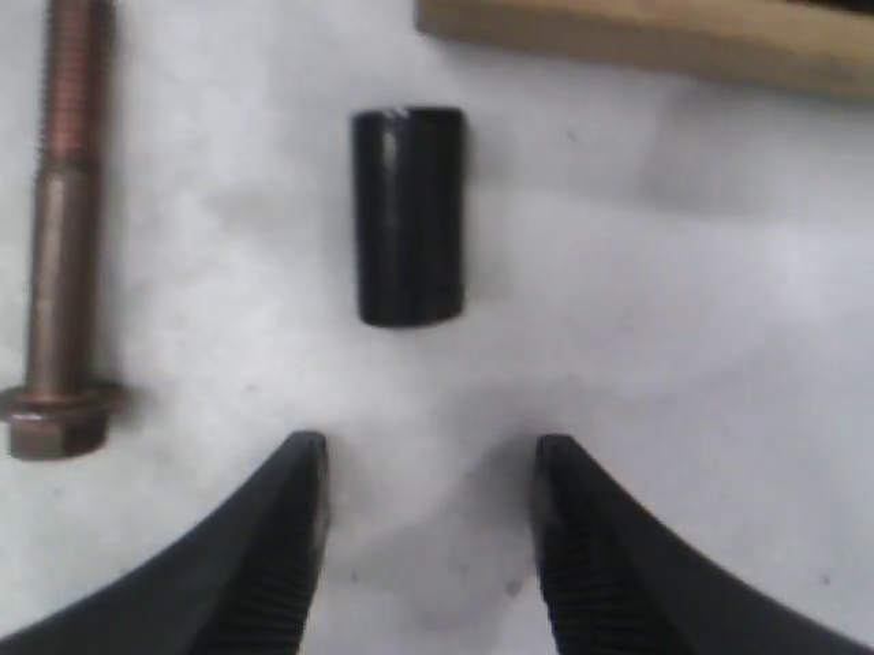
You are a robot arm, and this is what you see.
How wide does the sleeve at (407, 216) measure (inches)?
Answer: 0.7
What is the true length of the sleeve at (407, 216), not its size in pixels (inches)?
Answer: 1.3
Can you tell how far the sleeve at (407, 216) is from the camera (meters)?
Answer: 0.102
